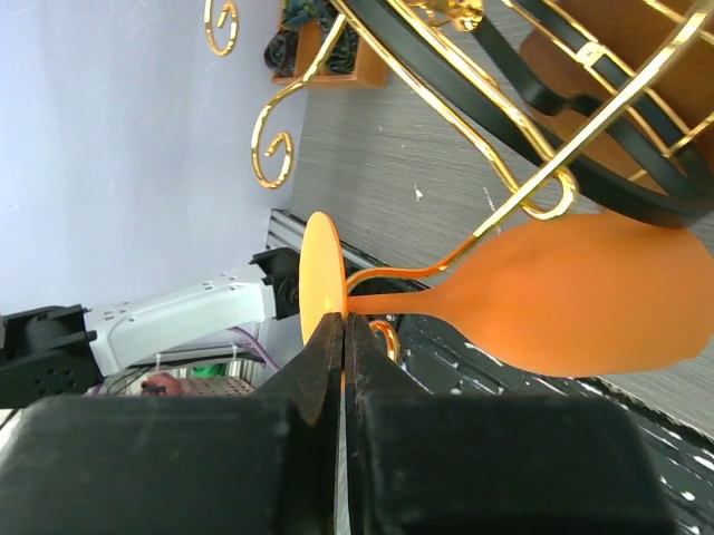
range to the point at (77, 327):
44.2 centimetres.
straight-line distance the point at (504, 390) to the point at (441, 188):
22.9 centimetres.
the point at (254, 107) distance from lens:
77.0 centimetres.
the point at (504, 390) vs the point at (358, 39) nearer camera:
The point at (504, 390).
the point at (441, 188) distance to camera:
50.1 centimetres.
the point at (247, 311) camera distance:
50.9 centimetres.
the point at (420, 122) depth value:
52.7 centimetres.
